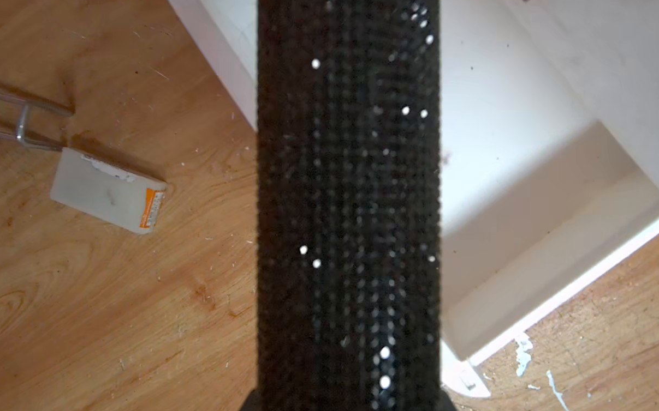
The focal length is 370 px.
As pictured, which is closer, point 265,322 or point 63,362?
point 265,322

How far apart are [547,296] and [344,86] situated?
17.3 centimetres

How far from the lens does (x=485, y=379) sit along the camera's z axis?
31.9cm

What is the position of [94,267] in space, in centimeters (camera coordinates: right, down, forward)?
(-22.7, 5.6, 36.5)

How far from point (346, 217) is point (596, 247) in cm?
18.3

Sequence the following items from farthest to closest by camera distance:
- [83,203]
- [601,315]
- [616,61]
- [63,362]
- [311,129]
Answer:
[63,362]
[83,203]
[601,315]
[616,61]
[311,129]

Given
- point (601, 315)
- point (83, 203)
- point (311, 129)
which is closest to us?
point (311, 129)

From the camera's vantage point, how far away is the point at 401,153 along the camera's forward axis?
0.06m

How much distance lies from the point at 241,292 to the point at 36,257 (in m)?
0.21

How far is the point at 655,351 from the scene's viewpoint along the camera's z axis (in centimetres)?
29.8

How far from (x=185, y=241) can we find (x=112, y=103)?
0.14 meters

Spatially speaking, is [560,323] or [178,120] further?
[178,120]

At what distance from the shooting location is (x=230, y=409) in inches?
13.84

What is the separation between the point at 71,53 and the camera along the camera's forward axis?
14.29 inches

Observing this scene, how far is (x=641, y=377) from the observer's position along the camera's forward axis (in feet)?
0.99

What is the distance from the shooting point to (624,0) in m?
0.11

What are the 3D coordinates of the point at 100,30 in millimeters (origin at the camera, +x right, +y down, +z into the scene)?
(-219, -158, 359)

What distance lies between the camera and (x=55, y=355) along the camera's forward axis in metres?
0.37

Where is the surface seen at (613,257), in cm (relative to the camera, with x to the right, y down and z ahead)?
(13.6, 2.3, 17.0)

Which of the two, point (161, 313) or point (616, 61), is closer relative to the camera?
point (616, 61)

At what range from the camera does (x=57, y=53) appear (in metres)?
0.36

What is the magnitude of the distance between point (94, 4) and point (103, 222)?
0.648 ft

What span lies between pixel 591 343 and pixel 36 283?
51.8 centimetres
